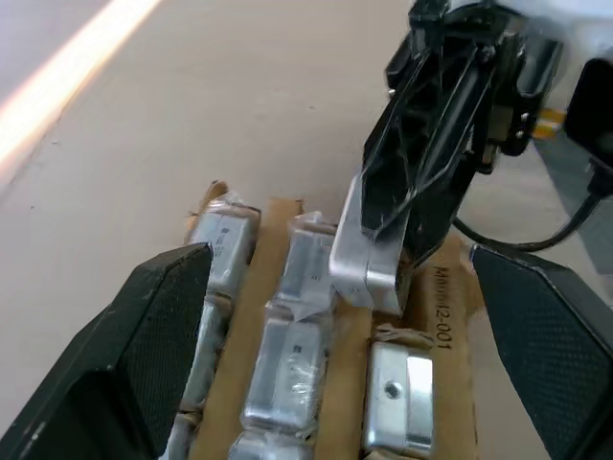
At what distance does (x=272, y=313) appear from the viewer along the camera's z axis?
0.532ft

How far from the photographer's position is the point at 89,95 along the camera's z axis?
29.3 centimetres

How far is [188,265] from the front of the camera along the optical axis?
84 mm

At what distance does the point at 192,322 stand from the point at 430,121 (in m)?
0.09

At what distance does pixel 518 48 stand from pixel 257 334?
0.456ft

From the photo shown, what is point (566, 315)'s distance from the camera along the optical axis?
6.5cm

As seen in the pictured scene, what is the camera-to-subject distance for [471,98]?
0.368ft

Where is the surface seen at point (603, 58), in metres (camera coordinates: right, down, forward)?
(0.096, -0.056, 0.120)

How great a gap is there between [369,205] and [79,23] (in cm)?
38.8

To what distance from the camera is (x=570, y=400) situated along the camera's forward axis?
6.4 centimetres

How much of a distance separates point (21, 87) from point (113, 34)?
0.10 metres

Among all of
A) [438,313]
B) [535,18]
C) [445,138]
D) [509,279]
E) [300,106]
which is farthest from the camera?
[300,106]

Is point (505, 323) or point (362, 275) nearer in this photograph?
point (505, 323)

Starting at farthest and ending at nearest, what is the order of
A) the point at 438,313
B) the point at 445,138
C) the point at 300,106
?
the point at 300,106 → the point at 438,313 → the point at 445,138

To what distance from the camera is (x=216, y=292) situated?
0.536 feet

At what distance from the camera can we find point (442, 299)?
18.1 cm

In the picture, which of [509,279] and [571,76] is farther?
[571,76]

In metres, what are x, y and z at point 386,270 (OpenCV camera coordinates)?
(0.024, 0.012, 0.116)

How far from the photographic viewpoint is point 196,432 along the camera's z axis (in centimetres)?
13.5

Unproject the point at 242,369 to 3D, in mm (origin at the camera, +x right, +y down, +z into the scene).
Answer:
(-26, 54, 149)

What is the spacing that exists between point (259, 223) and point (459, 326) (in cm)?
10.8

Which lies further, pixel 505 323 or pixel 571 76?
pixel 571 76

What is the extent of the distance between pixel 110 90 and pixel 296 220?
21.4cm
